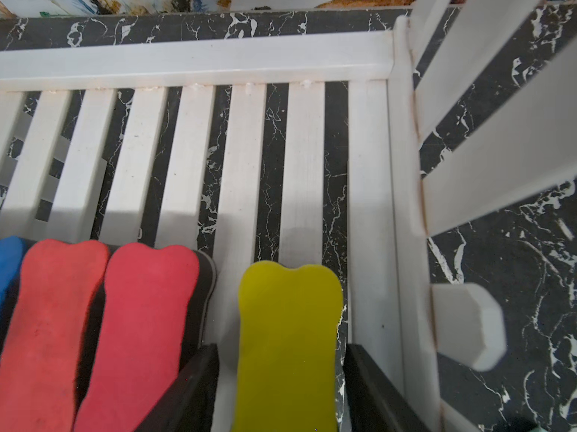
Which way and how far, on each of its three axes, should the hand travel to reach the red foam-topped eraser at pixel [30, 401]? Report lengths in cm. Tell me briefly.
Head 8.9cm left, 0.6cm down and 1.2cm back.
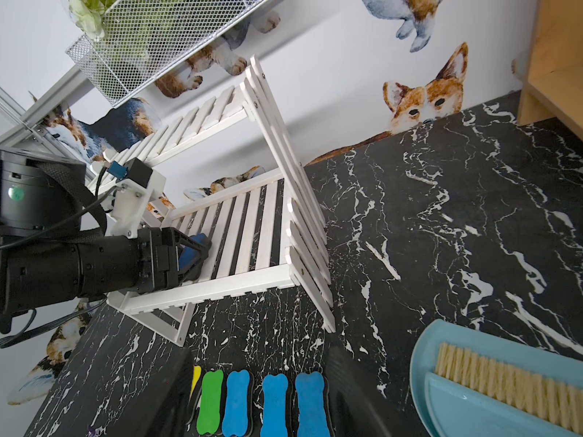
Which way and how far, on each of its three axes, should the hand travel to reach the light-blue dustpan at pixel [457, 412]? Report lengths in cm. Tell me briefly.
Head 18.5cm right, 16.6cm down and 7.1cm forward.
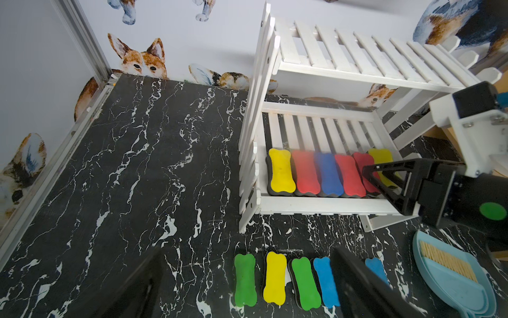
Which way and how far, on each of its three axes, should the hand travel to reach the yellow eraser at pixel [274, 292]? Report lengths in cm. Tell me briefly.
Head 4.3cm right, 23.9cm down and 10.7cm forward.
